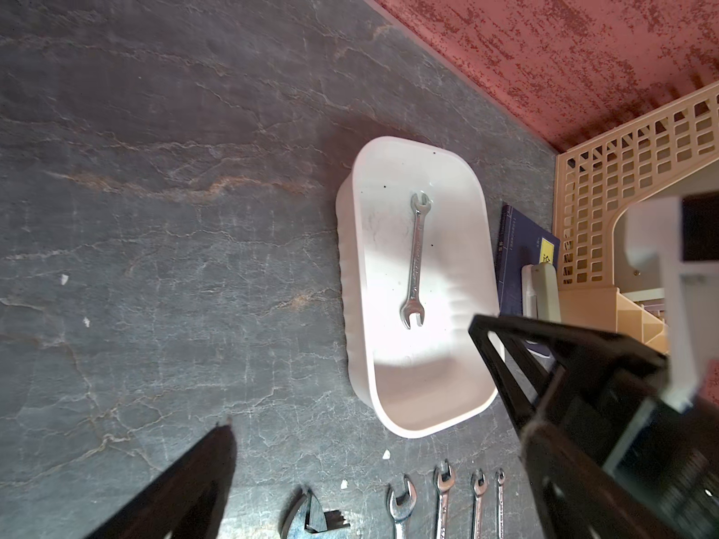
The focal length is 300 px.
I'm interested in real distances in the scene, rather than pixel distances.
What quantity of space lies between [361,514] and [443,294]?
0.742 feet

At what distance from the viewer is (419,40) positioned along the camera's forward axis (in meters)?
0.410

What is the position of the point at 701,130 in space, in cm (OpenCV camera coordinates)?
(44.4, -17.0, 35.9)

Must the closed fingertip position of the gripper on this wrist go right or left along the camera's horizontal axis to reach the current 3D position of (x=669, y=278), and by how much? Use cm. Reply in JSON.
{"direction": "right", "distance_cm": 13.1}

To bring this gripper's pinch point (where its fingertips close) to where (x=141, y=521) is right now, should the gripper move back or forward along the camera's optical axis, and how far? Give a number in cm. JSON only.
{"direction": "back", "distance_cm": 3.1}

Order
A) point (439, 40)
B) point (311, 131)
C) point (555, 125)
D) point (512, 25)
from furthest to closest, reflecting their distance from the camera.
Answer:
1. point (555, 125)
2. point (439, 40)
3. point (512, 25)
4. point (311, 131)

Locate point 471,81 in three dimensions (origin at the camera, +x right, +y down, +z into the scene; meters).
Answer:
(0.186, -0.291, 0.486)

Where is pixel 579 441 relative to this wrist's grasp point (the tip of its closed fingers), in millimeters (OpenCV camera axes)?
(100, 28, 44)

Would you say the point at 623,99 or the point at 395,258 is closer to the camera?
the point at 395,258

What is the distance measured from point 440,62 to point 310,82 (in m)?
0.218

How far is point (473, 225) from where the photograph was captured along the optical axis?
1.117 feet

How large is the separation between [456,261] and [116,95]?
34.9 centimetres

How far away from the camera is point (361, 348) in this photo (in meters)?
0.242

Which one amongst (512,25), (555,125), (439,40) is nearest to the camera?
(512,25)

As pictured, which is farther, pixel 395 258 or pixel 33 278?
pixel 395 258

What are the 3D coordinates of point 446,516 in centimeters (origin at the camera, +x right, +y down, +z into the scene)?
(9.6, 25.3, 32.6)

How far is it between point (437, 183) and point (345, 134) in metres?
0.114

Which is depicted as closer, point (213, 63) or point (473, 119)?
point (213, 63)

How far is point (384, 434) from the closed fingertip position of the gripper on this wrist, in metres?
0.238

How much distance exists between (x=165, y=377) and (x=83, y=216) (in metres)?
0.119

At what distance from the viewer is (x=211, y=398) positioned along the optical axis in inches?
9.56

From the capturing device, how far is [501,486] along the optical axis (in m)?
0.371

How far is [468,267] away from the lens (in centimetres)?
35.3

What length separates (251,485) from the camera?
0.812 ft

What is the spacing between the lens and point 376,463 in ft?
0.981

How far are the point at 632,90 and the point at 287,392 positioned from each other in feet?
2.064

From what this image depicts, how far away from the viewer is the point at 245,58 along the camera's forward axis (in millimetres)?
291
